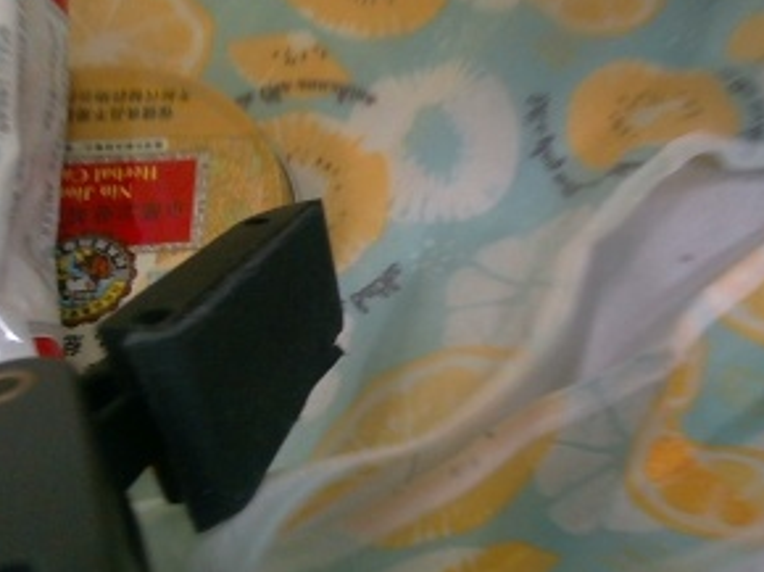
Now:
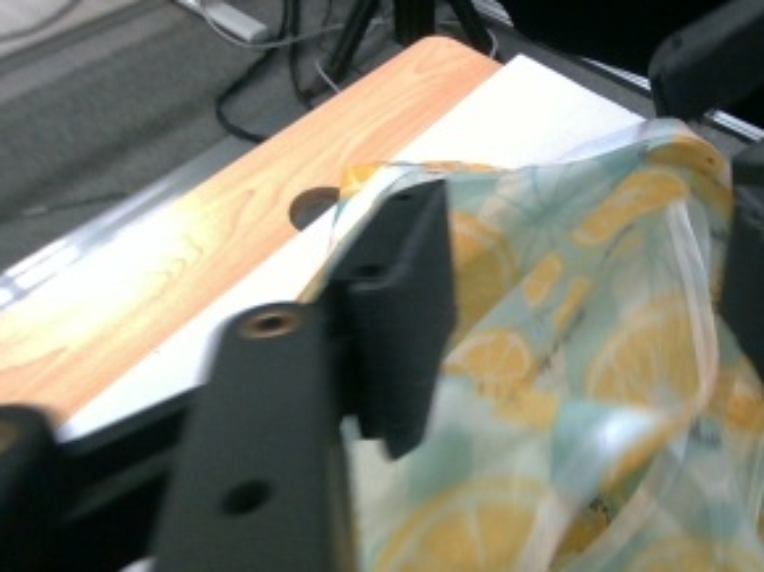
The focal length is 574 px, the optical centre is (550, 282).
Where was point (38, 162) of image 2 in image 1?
out of view
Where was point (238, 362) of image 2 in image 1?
on the gripper
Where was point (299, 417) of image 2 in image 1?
on the gripper
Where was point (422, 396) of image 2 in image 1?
on the gripper
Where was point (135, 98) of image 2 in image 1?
out of view
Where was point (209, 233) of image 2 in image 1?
out of view
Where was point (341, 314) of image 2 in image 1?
on the gripper
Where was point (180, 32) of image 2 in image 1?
out of view
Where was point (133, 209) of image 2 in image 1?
out of view
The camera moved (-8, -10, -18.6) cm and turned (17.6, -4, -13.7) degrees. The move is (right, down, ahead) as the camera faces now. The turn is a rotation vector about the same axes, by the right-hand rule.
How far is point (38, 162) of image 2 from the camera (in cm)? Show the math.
In image 1: out of view, so can't triangulate
Depth ≈ 113.1 cm
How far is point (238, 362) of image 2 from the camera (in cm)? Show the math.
In image 1: it moves with the camera, so can't triangulate
Depth ≈ 6.9 cm
